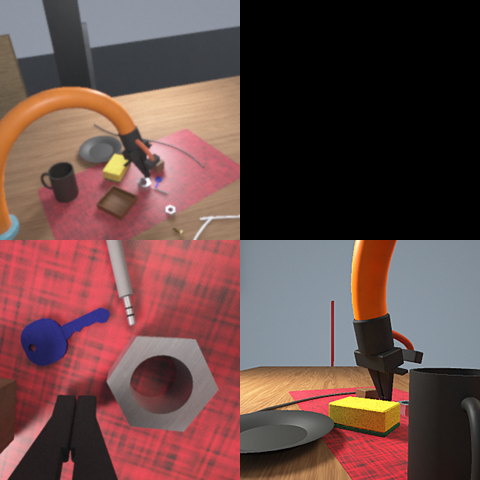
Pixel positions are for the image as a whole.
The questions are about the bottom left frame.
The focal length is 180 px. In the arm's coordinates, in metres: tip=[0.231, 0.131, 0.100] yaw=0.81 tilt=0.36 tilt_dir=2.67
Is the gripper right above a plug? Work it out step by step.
Plug: at (121, 277)
Spot straight below the gripper: (78, 400)
Offset right in the picture ≈ 0.021 m
Offset up in the picture ≈ 0.062 m
Picture right, in the arm's axes = (cos(yaw), sin(yaw)) = (cos(0.81), sin(0.81)) = (0.689, 0.724)
Picture up, in the arm's axes = (-sin(yaw), cos(yaw)) = (-0.724, 0.689)
Move = offset right × picture right + offset up × picture up = 0.021 × (0.689, 0.724) + 0.062 × (-0.724, 0.689) = (-0.030, 0.058) m
New position = tip + move = (0.231, 0.131) + (-0.030, 0.058) = (0.201, 0.189) m
Length of the move = √((-0.030)² + 0.058²) = 0.065 m
Lined up (within 0.02 m)? 0.065 ≥ 0.02, so no
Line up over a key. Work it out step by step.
Key: at (55, 336)
Spot straight below the gripper: (78, 400)
Offset right in the picture ≈ -0.012 m
Offset up in the picture ≈ 0.034 m
Picture right, in the arm's axes = (cos(yaw), sin(yaw)) = (cos(0.81), sin(0.81)) = (0.689, 0.724)
Picture up, in the arm's axes = (-sin(yaw), cos(yaw)) = (-0.724, 0.689)
Move = offset right × picture right + offset up × picture up = -0.012 × (0.689, 0.724) + 0.034 × (-0.724, 0.689) = (-0.033, 0.015) m
New position = tip + move = (0.231, 0.131) + (-0.033, 0.015) = (0.198, 0.146) m
Length of the move = √((-0.033)² + 0.015²) = 0.036 m
Lined up before the move (within 0.02 m)? 0.036 ≥ 0.02, so no
